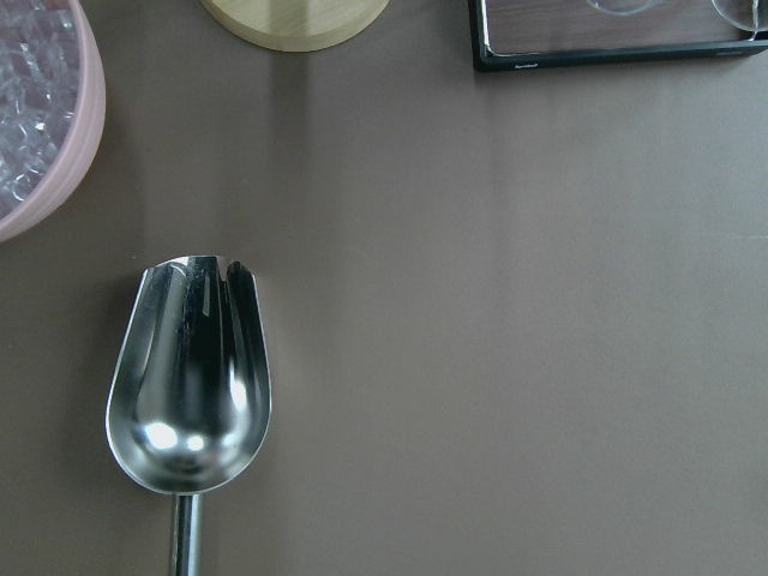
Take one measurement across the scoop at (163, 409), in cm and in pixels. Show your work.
Actual size ≈ 9.7 cm
Endpoints: (108, 397), (266, 432)
Size in the image = √((266 − 108)² + (432 − 397)²) = 162 px
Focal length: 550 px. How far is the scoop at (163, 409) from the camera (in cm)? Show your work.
Distance from the camera = focal length × actual size ÷ size in the image = 550 × 9.7 ÷ 162 = 32.9 cm
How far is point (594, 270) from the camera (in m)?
0.391
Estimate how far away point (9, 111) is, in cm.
32.1
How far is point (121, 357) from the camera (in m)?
0.341
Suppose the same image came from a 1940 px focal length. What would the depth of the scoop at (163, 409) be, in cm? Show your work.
Distance from the camera = focal length × actual size ÷ size in the image = 1940 × 9.7 ÷ 162 = 116.2 cm
